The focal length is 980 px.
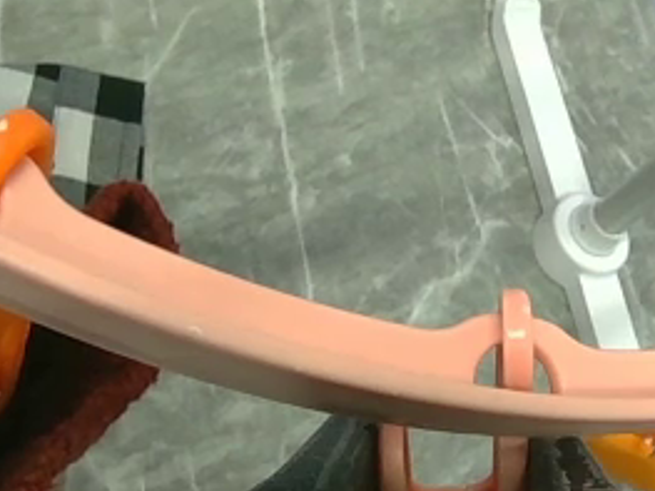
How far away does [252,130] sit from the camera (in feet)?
1.886

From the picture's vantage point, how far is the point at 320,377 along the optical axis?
102 mm

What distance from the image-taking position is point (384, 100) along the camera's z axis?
0.620 m

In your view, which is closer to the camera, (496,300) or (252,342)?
(252,342)

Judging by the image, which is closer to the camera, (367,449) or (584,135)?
(367,449)

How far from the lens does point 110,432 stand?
1.545 ft

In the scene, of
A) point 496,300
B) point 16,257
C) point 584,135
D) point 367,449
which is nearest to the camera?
point 16,257

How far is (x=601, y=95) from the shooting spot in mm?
696

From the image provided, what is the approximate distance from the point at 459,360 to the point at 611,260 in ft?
1.660

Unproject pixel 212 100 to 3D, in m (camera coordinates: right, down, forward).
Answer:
(-0.062, -0.080, 0.574)

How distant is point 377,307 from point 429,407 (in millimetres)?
442

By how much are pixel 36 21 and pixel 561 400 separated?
19.70 inches

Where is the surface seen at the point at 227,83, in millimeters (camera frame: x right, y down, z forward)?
(-54, -92, 583)

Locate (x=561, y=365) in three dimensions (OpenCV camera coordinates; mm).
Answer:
(28, 14, 114)

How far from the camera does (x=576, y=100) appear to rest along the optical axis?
683 millimetres

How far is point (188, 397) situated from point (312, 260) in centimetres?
10.7

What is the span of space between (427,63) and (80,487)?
34.4cm

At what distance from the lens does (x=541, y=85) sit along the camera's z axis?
64.6cm

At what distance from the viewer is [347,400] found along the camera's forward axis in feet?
0.349

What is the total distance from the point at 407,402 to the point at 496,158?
53.9 centimetres

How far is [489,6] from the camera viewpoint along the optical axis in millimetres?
693

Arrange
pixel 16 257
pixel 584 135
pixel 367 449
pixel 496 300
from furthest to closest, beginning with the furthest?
pixel 584 135
pixel 496 300
pixel 367 449
pixel 16 257

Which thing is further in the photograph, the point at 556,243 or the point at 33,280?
the point at 556,243
